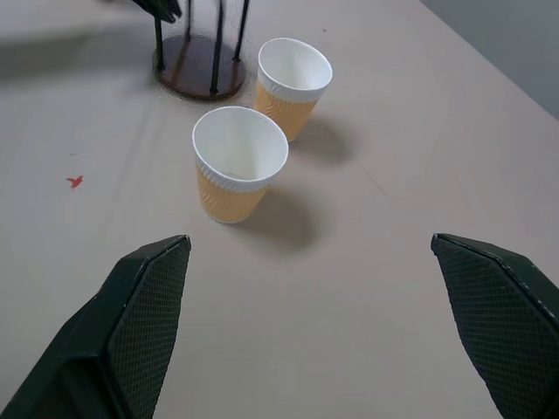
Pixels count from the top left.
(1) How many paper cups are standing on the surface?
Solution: Two
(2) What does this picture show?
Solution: It shows a gripper's view of a pale tabletop with paper cups and a dark round stand on it.
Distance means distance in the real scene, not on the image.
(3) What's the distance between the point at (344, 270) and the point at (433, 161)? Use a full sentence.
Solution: Going straight from the point at (344, 270) to the point at (433, 161) covers 215 mm.
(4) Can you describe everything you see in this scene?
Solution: A pale, smooth surface holds two white and tan paper cups standing close together. Behind them is a round dark brown base with thin black rods rising from it, and a small red mark is off to the left. Two dark gripper fingers reach in from the lower corners.
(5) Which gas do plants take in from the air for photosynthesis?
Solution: Carbon dioxide
